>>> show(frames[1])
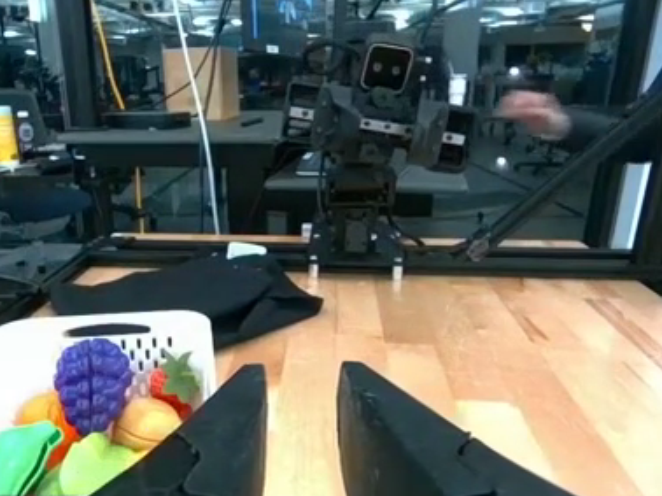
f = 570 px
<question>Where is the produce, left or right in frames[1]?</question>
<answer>Left</answer>
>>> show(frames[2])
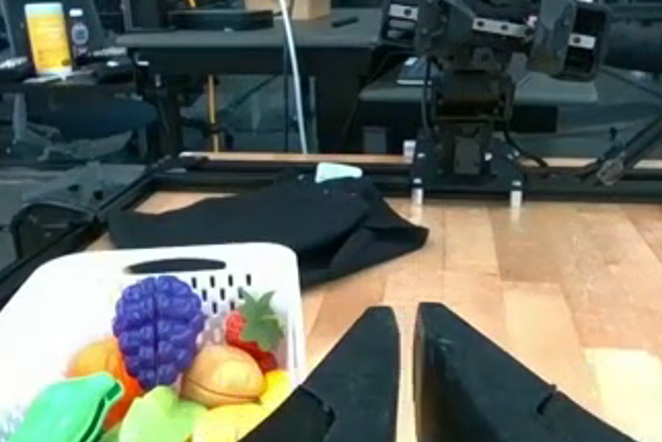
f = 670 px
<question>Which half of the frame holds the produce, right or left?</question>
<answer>Left</answer>
